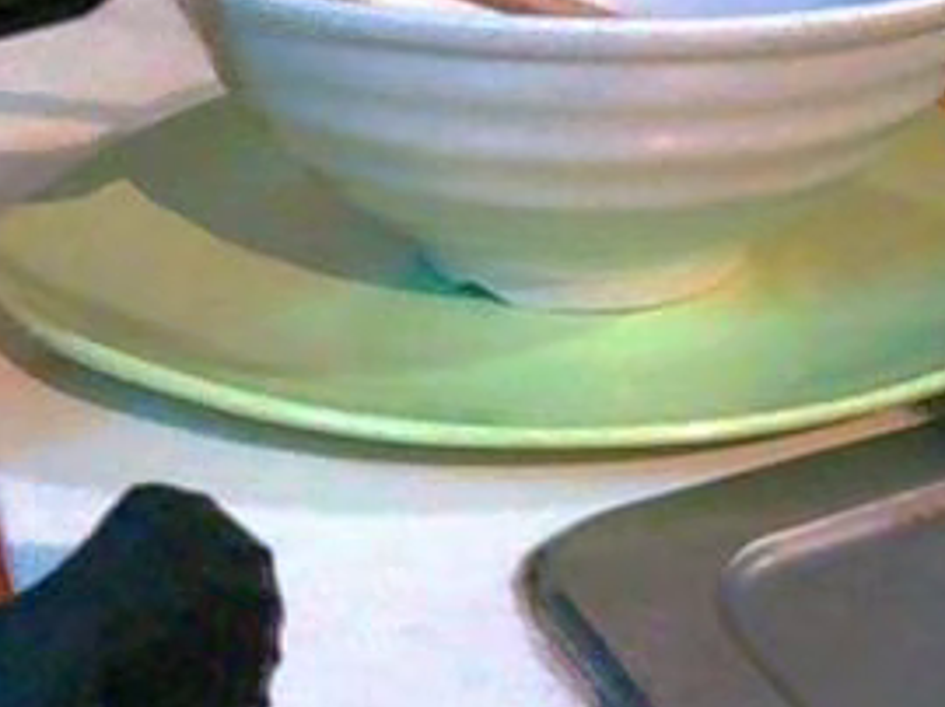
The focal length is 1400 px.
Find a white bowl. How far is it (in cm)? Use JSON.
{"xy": [568, 159], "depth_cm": 21.1}
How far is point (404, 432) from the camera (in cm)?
21.4
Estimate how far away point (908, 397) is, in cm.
22.6
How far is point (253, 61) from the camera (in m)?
0.219
